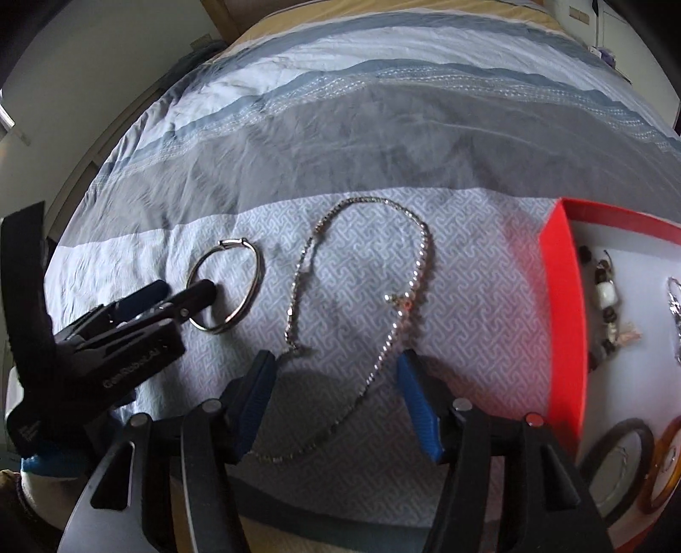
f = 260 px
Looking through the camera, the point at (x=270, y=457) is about 0.110 m away.
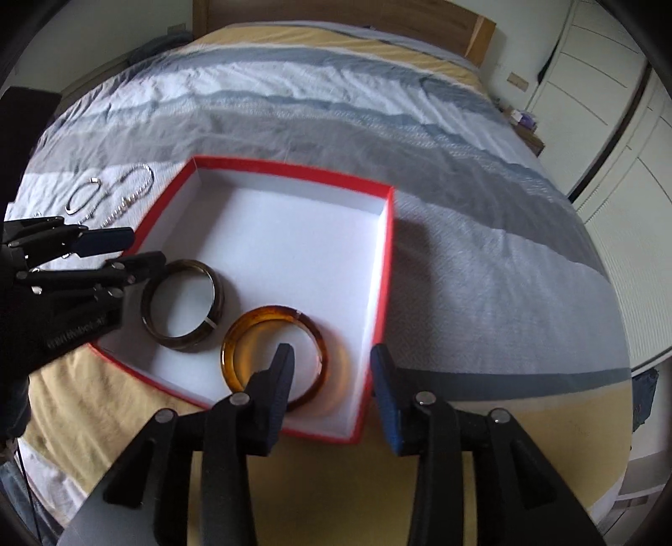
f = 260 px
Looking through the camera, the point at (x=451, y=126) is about 0.439 m away.
